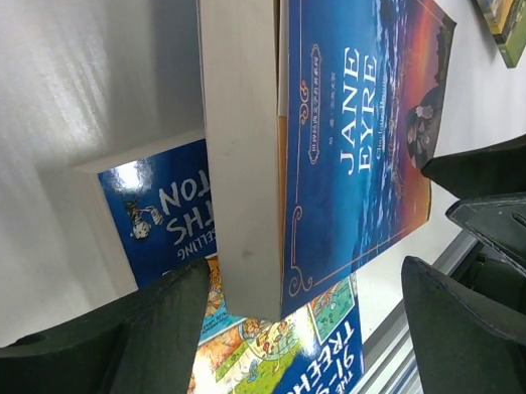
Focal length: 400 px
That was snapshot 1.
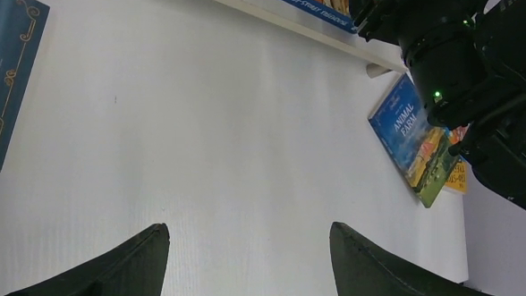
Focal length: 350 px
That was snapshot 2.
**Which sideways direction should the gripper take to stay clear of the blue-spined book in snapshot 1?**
Left.

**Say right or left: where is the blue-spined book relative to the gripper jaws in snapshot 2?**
Left.

